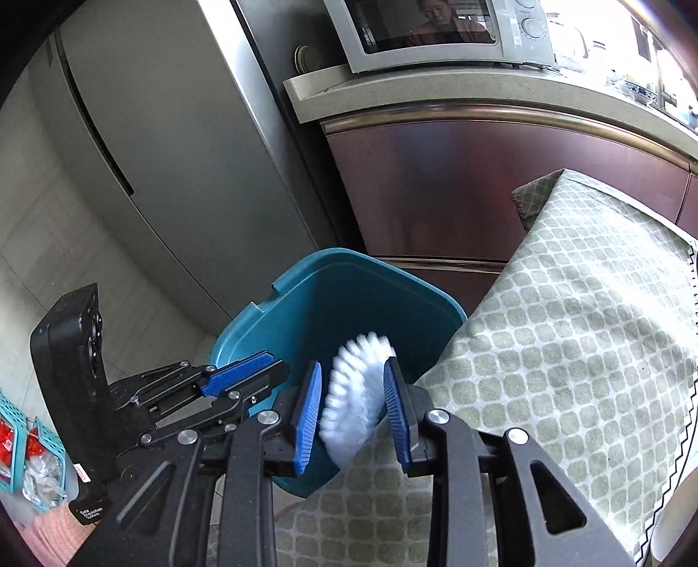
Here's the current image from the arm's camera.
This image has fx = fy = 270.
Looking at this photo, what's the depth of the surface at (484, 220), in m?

0.423 metres.

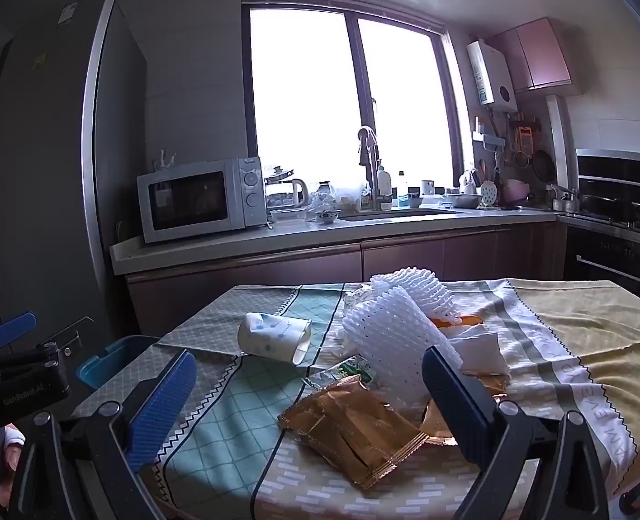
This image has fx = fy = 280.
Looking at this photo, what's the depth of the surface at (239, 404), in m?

0.239 metres.

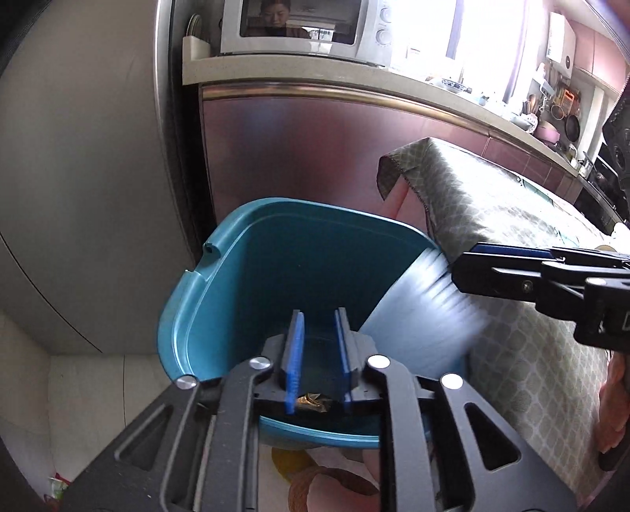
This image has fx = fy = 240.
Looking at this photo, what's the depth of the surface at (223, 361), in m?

0.185 metres.

